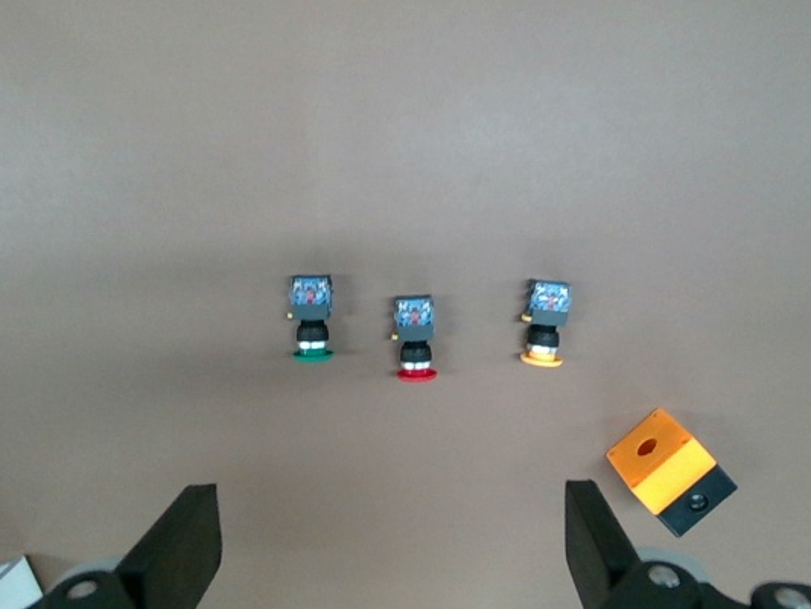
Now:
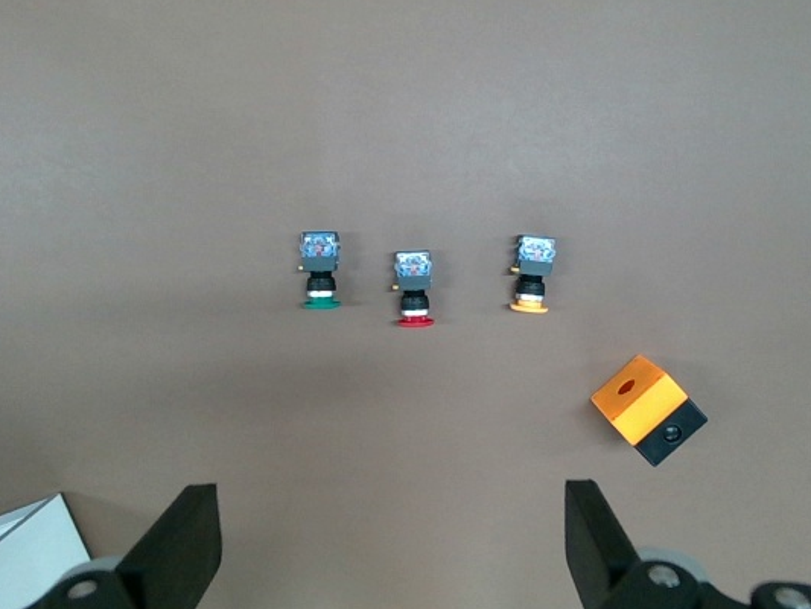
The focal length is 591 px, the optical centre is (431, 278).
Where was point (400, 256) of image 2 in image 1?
[400, 303]
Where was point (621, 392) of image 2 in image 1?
[641, 452]
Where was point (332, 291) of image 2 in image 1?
[324, 341]
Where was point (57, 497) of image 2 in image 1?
[21, 560]
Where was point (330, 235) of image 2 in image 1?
[323, 280]
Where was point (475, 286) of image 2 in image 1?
[482, 335]
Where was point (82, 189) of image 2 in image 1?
[47, 226]
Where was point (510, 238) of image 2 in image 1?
[521, 282]
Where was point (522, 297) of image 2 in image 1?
[534, 349]
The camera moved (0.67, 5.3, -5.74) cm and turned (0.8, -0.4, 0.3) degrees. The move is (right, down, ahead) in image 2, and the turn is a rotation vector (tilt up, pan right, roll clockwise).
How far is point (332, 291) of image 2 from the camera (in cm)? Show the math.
Same point in image 1: (324, 341)
Lens distortion: small
Corrected for the turn = (324, 341) rotated by (-0.8, 0.4, -0.3) degrees = (328, 350)
Disparity in y = 350 - 291 = 59 px
Pixels from centre = 350 - 278 = 72 px
Depth = (focal length · move down - pixels from centre · move ahead) / disparity = (591 · 5.3 - 72 · (-5.74)) / 59 = (3132.3 - (-413.28)) / 59 = 3545.58 / 59 = 60.1 cm
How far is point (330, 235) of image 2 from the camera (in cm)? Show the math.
Same point in image 1: (323, 280)
Lens distortion: small
Corrected for the turn = (323, 280) rotated by (-0.8, 0.4, -0.3) degrees = (327, 289)
Disparity in y = 289 - 235 = 54 px
Pixels from centre = 289 - 278 = 11 px
Depth = (focal length · move down - pixels from centre · move ahead) / disparity = (591 · 5.3 - 11 · (-5.74)) / 54 = (3132.3 - (-63.14)) / 54 = 3195.44 / 54 = 59.2 cm
